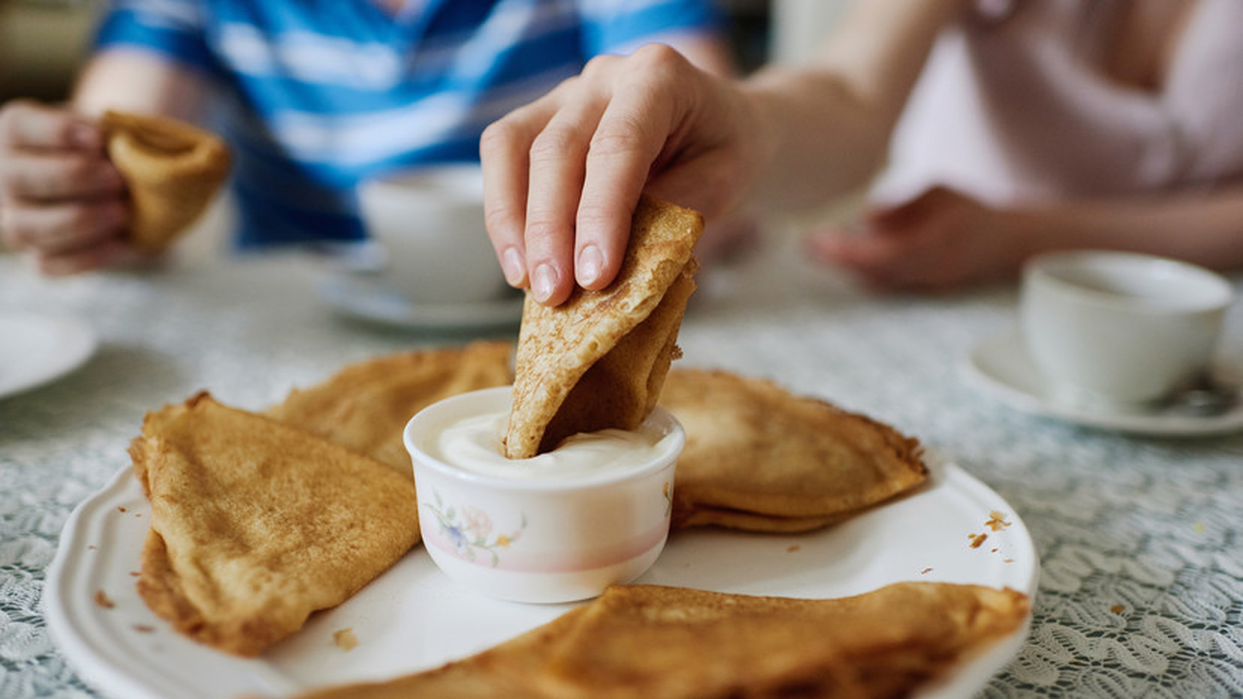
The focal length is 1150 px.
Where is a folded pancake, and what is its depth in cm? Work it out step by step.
Location: (259, 522)
Edges: (154, 510), (415, 540)
Span in pixels = sqrt((415 - 154)^2 + (540 - 510)^2) = 263 px
Real span ≈ 8.7 cm
Distance = focal length * real span / span in pixels = 1150 * 8.7 / 263 = 38.0 cm
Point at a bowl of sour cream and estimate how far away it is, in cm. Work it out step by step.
Location: (540, 501)
Edges: (417, 486), (669, 516)
Span in pixels = sqrt((669 - 417)^2 + (516 - 486)^2) = 254 px
Real span ≈ 8.1 cm
Distance = focal length * real span / span in pixels = 1150 * 8.1 / 254 = 36.7 cm
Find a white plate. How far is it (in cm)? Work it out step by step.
Location: (406, 310)
Edges: (316, 289), (519, 320)
Span in pixels = sqrt((519 - 316)^2 + (320 - 289)^2) = 205 px
Real span ≈ 11.6 cm
Distance = focal length * real span / span in pixels = 1150 * 11.6 / 205 = 65.1 cm
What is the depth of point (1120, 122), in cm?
87.3
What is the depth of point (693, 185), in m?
0.51
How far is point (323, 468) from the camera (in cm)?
41.3
